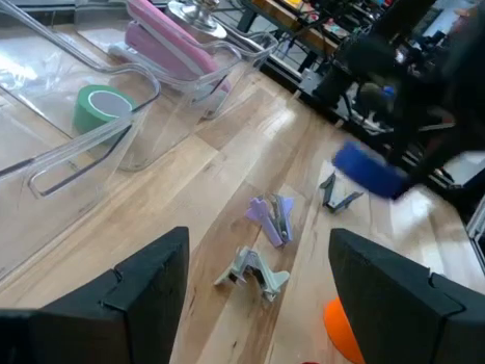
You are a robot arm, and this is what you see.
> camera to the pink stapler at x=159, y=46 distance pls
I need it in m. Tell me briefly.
0.432 meters from the camera.
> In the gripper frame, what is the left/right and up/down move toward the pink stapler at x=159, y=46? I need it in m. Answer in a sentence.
The move is 0.103 meters to the left and 0.082 meters up.
